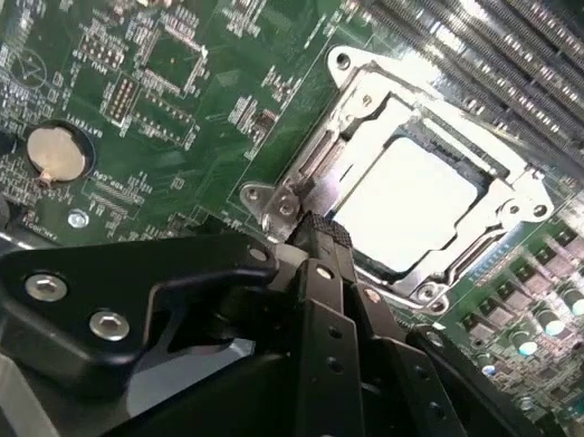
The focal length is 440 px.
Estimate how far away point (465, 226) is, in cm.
16.7
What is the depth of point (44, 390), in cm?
6.9
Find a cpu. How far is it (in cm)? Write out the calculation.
Pixel: (409, 201)
Endpoints: (368, 255), (444, 161)
Size in the image = sqrt((444 - 368)**2 + (255 - 161)**2) = 121 px
Actual size ~ 4.4 cm
Depth = focal length * actual size / size in the image = 440 * 4.4 / 121 = 16.0 cm
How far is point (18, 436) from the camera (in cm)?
7.2
